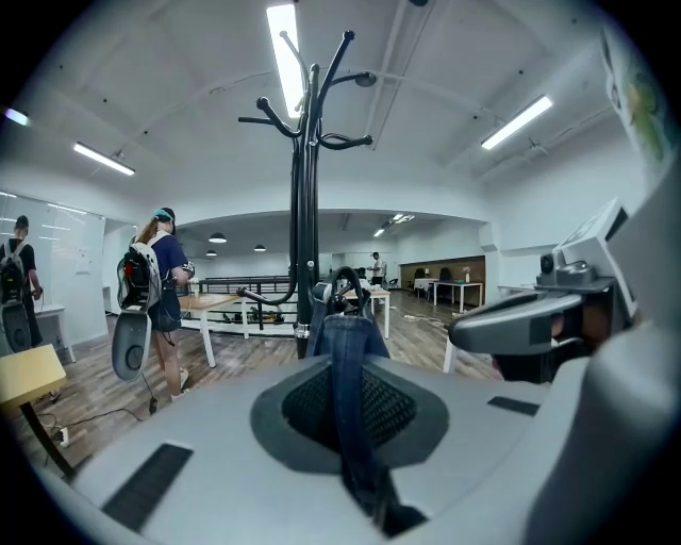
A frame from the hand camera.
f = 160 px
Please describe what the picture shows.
The picture shows a wide-angle view of a bright white indoor workspace with tables, a black rack and several people, with grey equipment in the foreground.
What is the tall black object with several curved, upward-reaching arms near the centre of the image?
It is a coat rack.
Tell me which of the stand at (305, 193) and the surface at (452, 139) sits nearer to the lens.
The stand at (305, 193).
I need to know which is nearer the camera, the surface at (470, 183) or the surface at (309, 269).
The surface at (309, 269).
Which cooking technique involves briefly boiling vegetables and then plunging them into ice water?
Blanching
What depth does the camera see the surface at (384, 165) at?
8.1 feet.
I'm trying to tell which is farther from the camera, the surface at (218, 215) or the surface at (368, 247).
The surface at (368, 247).
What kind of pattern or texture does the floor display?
The floor displays a wood-grain plank pattern in brown and grey tones.
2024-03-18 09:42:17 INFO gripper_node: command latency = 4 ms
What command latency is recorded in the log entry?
The recorded command latency is 4 ms.
